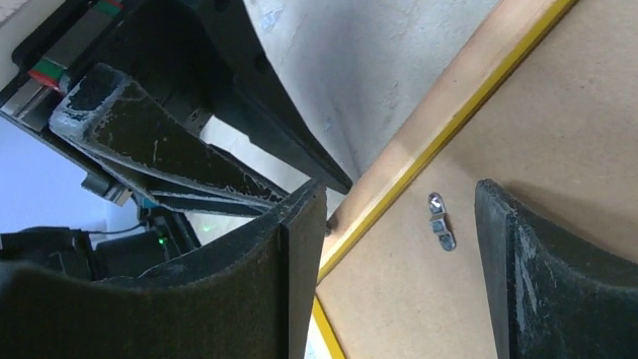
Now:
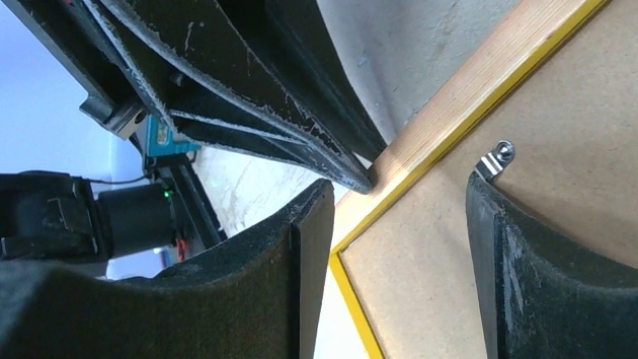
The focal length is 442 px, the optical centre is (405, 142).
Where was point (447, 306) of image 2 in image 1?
[402, 330]
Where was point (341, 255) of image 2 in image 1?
[316, 290]
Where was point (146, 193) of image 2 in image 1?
[141, 241]
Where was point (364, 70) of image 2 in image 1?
[328, 132]
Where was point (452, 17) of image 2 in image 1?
[394, 94]
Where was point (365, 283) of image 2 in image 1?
[336, 314]
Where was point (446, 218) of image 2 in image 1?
[397, 257]
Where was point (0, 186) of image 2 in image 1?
[5, 245]
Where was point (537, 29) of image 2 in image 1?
[448, 114]
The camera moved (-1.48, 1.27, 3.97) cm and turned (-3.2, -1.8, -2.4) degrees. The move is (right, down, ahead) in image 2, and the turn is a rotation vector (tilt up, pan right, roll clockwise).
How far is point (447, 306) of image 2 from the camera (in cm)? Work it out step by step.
Match in image 1: (402, 330)
Lens distortion: small
Corrected for the turn = (402, 330) rotated by (3.2, 1.8, 2.4) degrees = (409, 302)
Disparity in x = 409 - 447 = -38 px
Pixels from centre = 409 - 405 = 4 px
Depth = (focal length * move right - pixels from centre * move ahead) / disparity = (442 * (-1.48) - 4 * 3.97) / (-38) = (-654.16 - 15.88) / (-38) = -670.04 / (-38) = 17.6 cm
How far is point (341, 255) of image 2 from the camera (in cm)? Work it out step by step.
Match in image 1: (316, 290)
Lens distortion: small
Corrected for the turn = (316, 290) rotated by (3.2, 1.8, 2.4) degrees = (326, 259)
Disparity in x = 326 - 341 = -15 px
Pixels from centre = 326 - 405 = -79 px
Depth = (focal length * move right - pixels from centre * move ahead) / disparity = (442 * (-1.48) - (-79) * 3.97) / (-15) = (-654.16 - (-313.63)) / (-15) = -340.53 / (-15) = 22.7 cm
